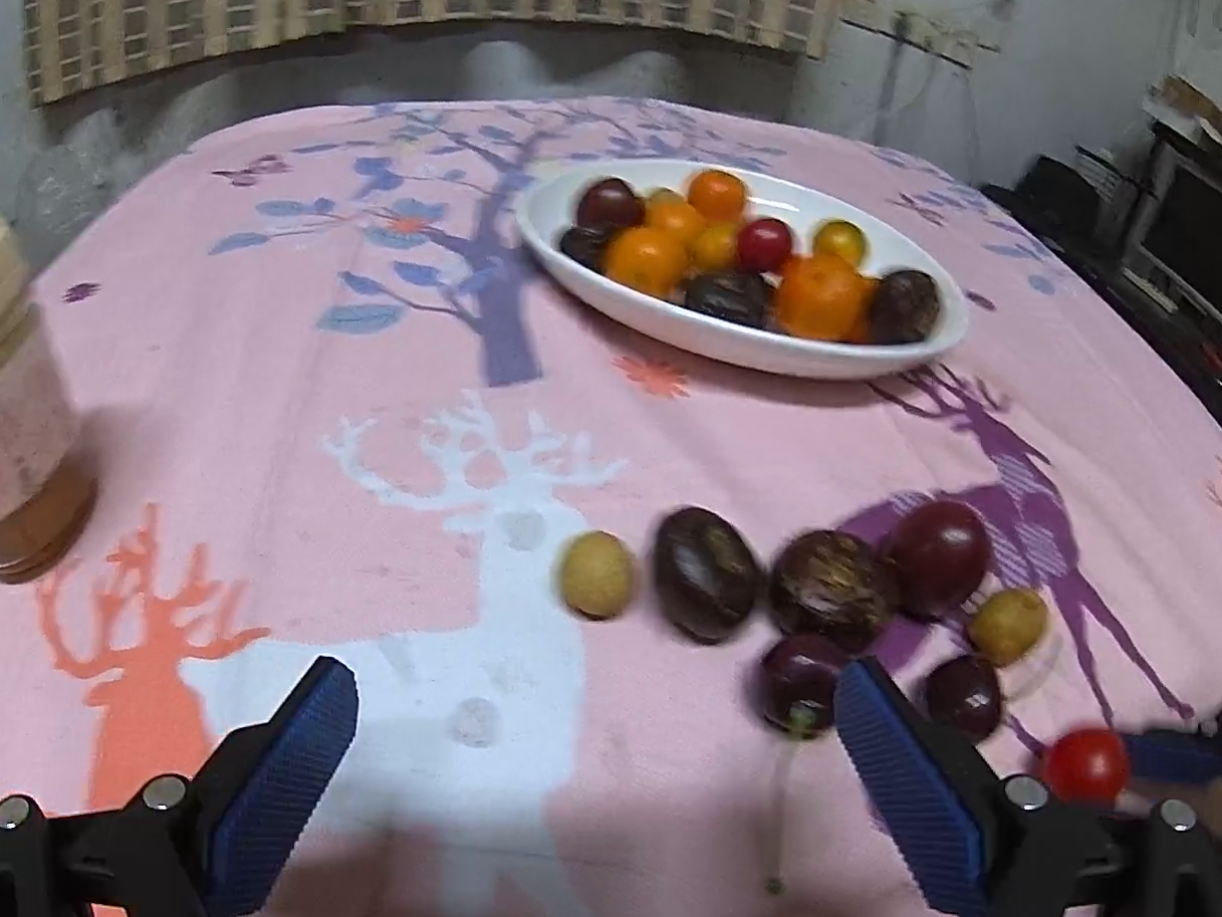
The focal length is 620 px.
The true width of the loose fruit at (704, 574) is 3.6 centimetres.
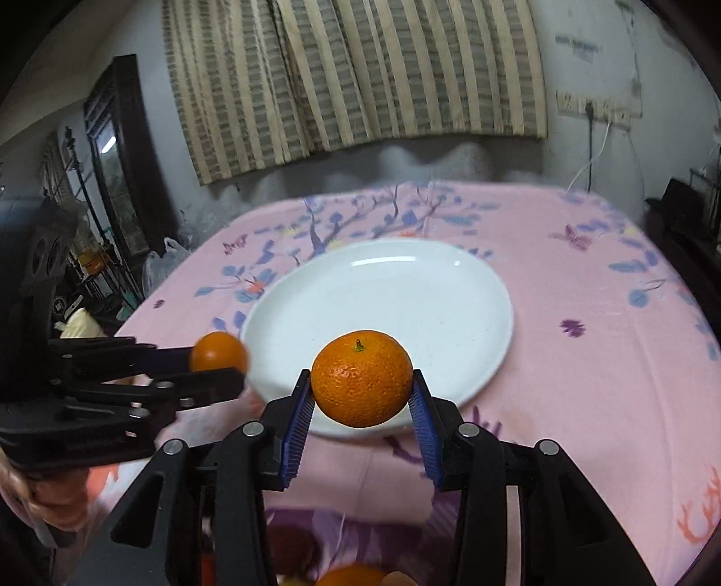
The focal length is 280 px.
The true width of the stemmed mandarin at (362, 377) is 4.3 centimetres.
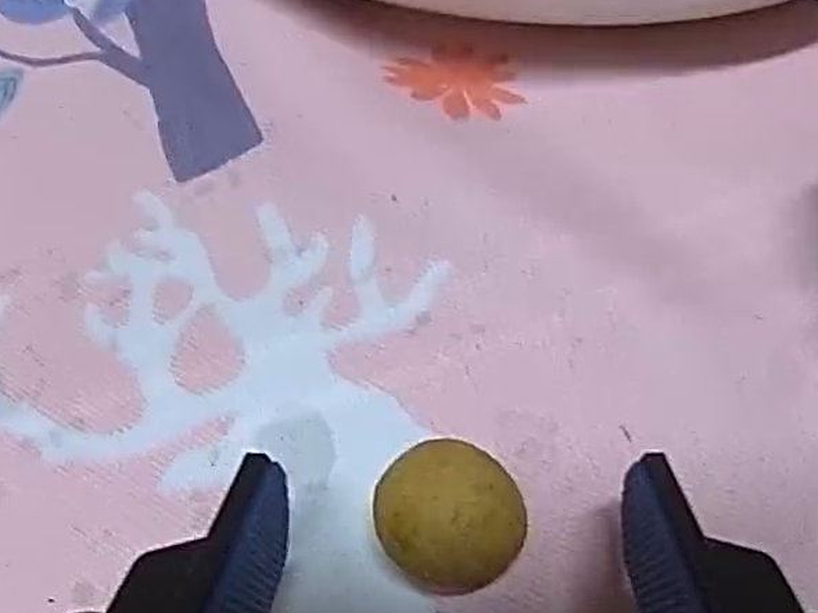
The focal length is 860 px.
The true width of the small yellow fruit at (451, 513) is 2.4 centimetres.
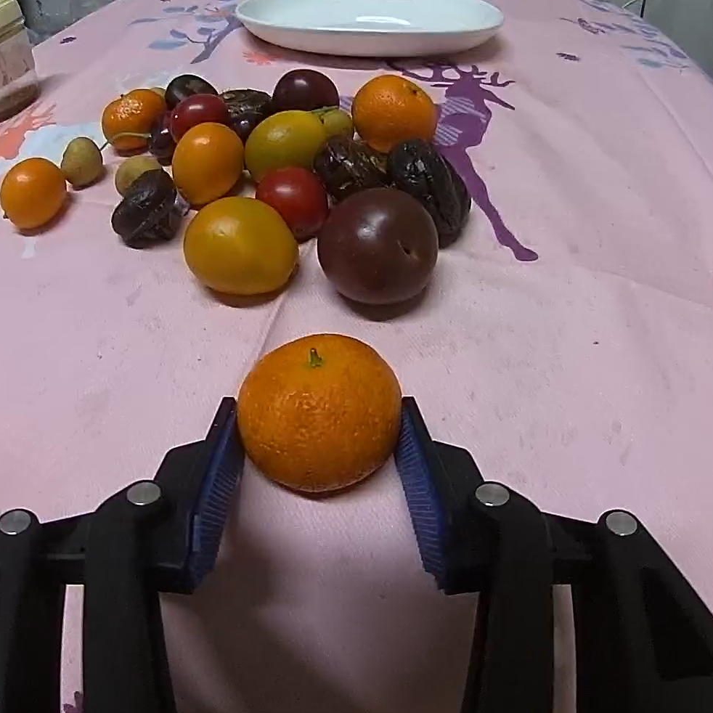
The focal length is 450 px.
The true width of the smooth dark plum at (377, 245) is 4.1 centimetres.
